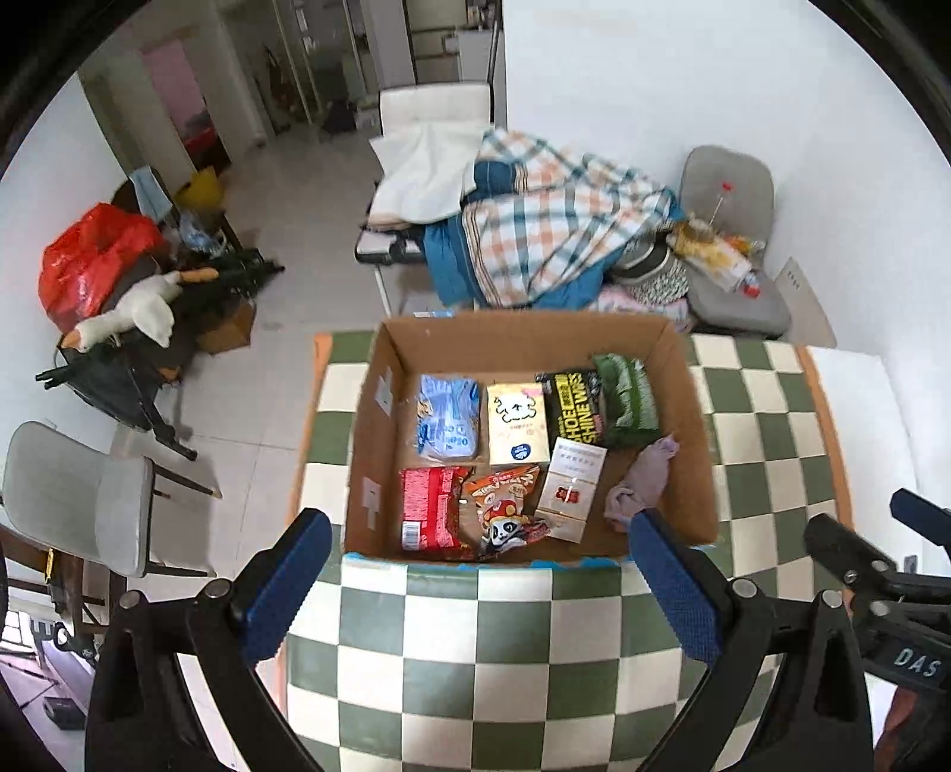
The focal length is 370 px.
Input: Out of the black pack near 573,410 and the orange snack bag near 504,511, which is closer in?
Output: the orange snack bag
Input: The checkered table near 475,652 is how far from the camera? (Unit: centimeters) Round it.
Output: about 33 cm
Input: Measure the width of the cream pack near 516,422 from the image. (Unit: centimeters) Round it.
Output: about 6 cm
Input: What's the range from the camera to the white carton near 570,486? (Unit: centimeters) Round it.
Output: about 37 cm
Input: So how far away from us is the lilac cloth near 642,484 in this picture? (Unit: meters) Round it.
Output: about 0.35 m
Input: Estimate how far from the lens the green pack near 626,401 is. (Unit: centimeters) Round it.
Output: about 38 cm
